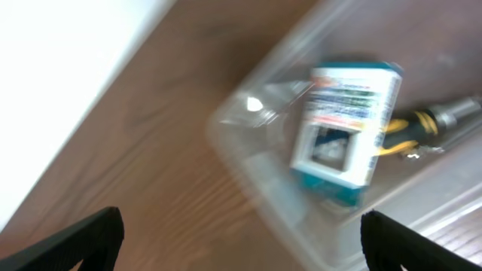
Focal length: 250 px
Compared with the jaws, the yellow-and-black screwdriver at <410, 131> is off to the right.
